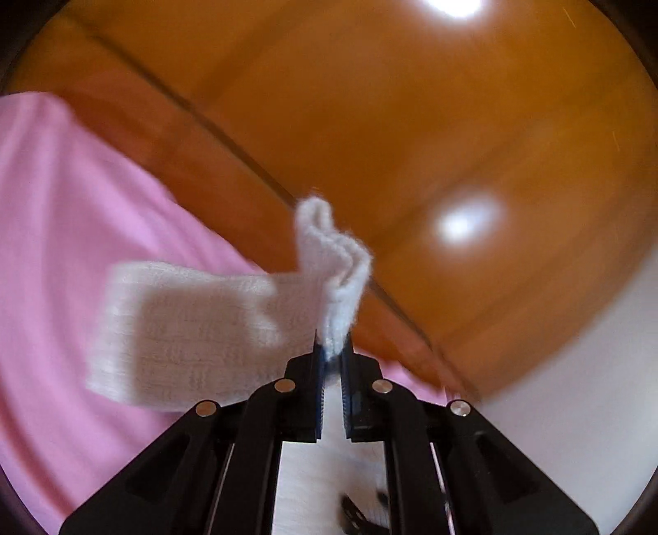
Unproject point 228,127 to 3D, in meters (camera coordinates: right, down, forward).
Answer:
(-0.151, -0.225, 0.325)

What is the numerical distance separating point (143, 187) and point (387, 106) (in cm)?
38.8

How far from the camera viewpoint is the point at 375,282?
0.495m

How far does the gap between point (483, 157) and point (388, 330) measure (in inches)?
16.77

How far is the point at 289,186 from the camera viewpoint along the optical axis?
391 millimetres

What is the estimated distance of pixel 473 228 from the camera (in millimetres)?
399

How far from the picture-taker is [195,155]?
13.59 inches

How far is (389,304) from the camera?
1.731ft

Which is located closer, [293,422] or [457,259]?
[293,422]

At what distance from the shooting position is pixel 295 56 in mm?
256

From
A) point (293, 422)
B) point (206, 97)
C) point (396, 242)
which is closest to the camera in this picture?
point (293, 422)

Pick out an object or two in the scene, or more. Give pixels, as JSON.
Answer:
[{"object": "pink sheet", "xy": [61, 229]}]

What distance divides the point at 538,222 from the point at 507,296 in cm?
19.6

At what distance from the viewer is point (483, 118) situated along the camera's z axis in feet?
0.922

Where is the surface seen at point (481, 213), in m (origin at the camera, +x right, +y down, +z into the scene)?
(0.277, -0.105, 0.379)

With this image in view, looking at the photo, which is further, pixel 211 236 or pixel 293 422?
pixel 211 236

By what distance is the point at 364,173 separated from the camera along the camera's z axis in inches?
14.44

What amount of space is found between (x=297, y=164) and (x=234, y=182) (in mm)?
110
